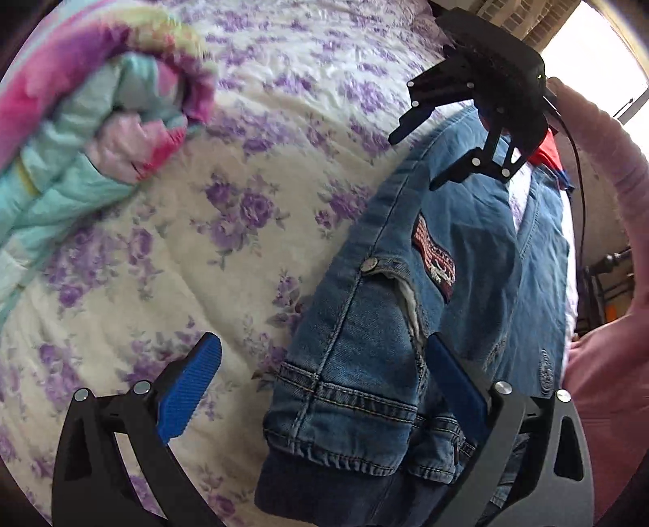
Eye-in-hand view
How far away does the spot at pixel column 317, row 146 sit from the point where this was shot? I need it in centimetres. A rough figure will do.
18cm
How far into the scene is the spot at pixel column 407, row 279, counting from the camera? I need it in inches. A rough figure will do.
4in
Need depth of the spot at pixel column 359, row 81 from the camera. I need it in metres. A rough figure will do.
0.24m
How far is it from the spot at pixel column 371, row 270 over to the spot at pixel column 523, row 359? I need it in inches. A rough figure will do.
7in
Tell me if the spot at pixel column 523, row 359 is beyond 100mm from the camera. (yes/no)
Yes
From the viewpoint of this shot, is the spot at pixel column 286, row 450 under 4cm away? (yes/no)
No
